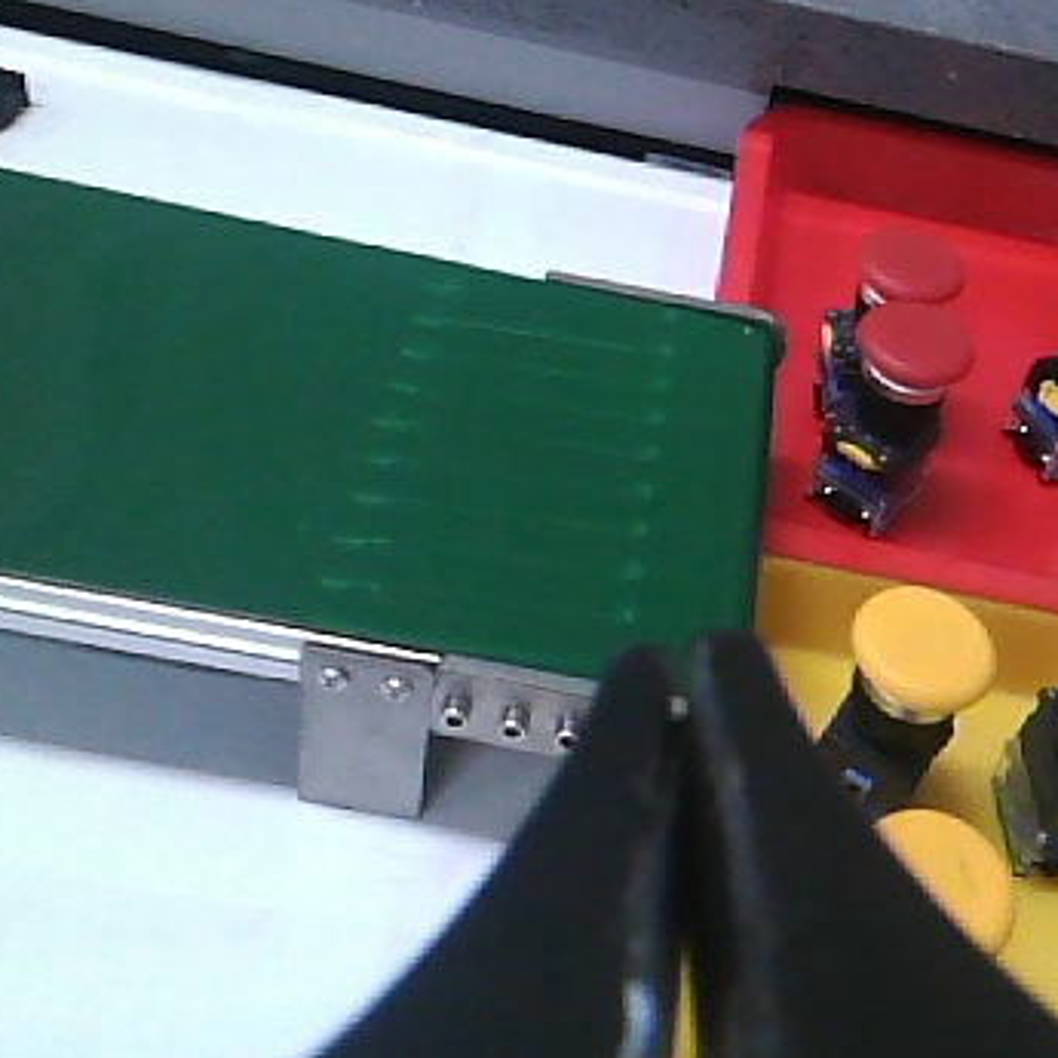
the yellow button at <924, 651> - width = 4 cm
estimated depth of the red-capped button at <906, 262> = 51 cm
